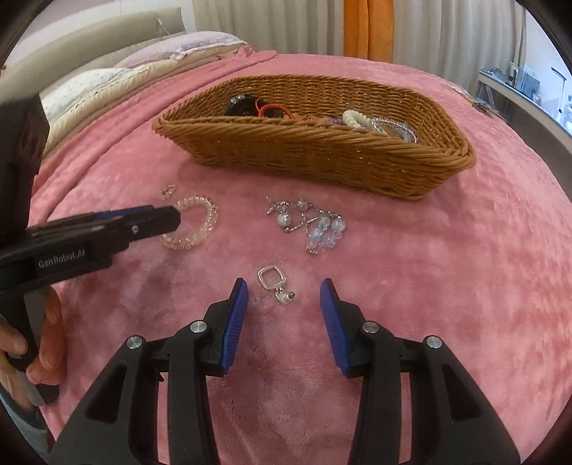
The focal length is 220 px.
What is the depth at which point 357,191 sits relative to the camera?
17.2 cm

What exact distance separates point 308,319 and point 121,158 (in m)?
0.354

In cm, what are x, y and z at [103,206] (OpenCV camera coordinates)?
(-21.3, -3.1, 19.1)

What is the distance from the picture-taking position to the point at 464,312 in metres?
0.099

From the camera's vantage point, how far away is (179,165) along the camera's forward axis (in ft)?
0.725

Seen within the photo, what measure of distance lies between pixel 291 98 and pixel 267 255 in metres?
0.237

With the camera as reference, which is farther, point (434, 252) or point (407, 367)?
point (434, 252)

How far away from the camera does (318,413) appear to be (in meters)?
0.078

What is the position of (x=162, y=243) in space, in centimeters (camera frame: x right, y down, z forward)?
(-9.5, 0.8, 15.1)

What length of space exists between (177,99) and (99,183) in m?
0.354

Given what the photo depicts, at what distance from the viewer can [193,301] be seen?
12.1 cm

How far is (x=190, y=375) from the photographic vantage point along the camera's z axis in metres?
0.051

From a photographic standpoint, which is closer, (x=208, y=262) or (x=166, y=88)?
(x=208, y=262)

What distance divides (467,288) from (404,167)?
0.094 meters

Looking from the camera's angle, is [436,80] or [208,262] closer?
[208,262]

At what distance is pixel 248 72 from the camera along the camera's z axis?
1.971ft

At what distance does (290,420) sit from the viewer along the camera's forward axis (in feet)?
0.251

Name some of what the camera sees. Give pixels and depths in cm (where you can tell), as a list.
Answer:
- crystal chain [315,225]
- clear bead bracelet [203,231]
- wicker basket [322,157]: 15.2 cm
